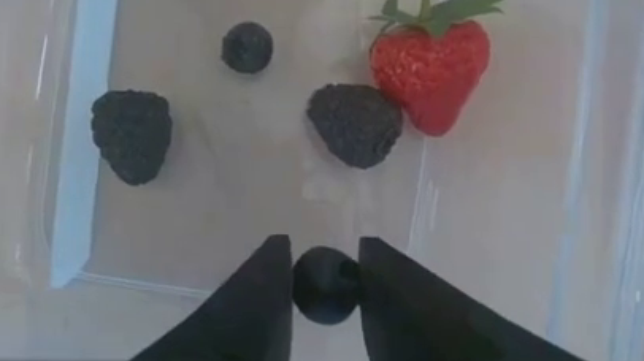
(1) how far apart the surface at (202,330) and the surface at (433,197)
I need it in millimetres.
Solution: 112 millimetres
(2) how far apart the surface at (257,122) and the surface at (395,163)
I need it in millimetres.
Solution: 45 millimetres
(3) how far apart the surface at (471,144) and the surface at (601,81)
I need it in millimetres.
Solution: 49 millimetres
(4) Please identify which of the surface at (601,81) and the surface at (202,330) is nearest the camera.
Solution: The surface at (202,330)
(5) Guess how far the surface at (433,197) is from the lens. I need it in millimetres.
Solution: 165 millimetres
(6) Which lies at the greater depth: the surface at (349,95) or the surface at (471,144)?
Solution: The surface at (471,144)
